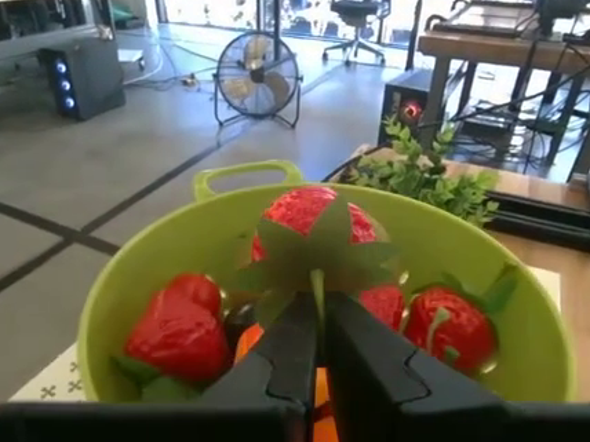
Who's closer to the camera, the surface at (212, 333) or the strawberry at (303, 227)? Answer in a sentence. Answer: For the surface at (212, 333) versus the strawberry at (303, 227), closer to the camera is the strawberry at (303, 227).
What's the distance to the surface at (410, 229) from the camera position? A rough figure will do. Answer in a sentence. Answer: The depth of the surface at (410, 229) is 197 millimeters.
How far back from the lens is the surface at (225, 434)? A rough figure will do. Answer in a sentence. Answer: The z-distance from the camera to the surface at (225, 434) is 34 millimeters.
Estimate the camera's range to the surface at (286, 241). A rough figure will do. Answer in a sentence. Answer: The photo places the surface at (286, 241) at a depth of 118 millimeters.
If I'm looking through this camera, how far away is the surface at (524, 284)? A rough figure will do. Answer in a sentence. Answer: The range from the camera to the surface at (524, 284) is 155 millimeters.
